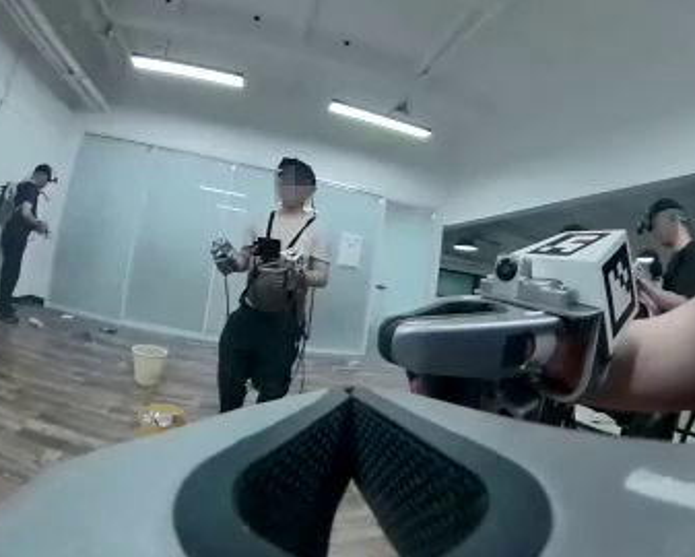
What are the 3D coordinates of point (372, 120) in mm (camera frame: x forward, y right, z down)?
(3163, 282, -1745)

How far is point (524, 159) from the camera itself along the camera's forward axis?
3.332 m

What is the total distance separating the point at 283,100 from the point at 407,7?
221.0 centimetres

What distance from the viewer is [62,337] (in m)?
2.426

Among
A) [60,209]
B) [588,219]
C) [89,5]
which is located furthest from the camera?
[588,219]

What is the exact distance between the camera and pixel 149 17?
242.0cm

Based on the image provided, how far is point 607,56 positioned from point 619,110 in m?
0.625

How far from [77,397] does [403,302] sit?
428.7 cm

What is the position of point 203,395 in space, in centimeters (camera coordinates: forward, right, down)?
(232.0, -114.1, 95.4)

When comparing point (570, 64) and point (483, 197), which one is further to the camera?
point (483, 197)

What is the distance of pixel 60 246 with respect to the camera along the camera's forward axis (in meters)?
3.106

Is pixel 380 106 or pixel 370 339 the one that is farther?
pixel 370 339

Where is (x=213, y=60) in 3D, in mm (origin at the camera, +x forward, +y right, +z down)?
(3304, -1787, -2837)

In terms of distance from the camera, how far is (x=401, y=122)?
320.3 cm

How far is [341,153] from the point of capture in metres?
4.325

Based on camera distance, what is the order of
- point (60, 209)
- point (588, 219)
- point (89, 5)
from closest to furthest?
point (89, 5) < point (60, 209) < point (588, 219)

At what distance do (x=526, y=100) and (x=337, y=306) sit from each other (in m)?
3.757

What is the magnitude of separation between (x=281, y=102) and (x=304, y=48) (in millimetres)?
1088

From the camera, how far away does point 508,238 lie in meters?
6.108

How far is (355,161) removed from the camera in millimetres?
4406

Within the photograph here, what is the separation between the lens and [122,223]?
3390mm

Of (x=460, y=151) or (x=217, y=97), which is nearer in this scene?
(x=217, y=97)

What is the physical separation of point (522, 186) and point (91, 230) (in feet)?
17.737
